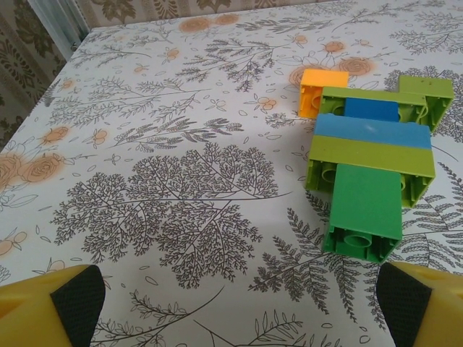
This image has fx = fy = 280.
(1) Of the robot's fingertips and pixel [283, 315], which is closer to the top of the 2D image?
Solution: The robot's fingertips are closer to the top edge than pixel [283, 315].
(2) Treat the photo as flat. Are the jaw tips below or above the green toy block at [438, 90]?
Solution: In the photo, the jaw tips are below the green toy block at [438, 90].
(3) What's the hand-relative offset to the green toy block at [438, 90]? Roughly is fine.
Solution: Approximately 13 cm to the right, 4 cm up and 11 cm forward.
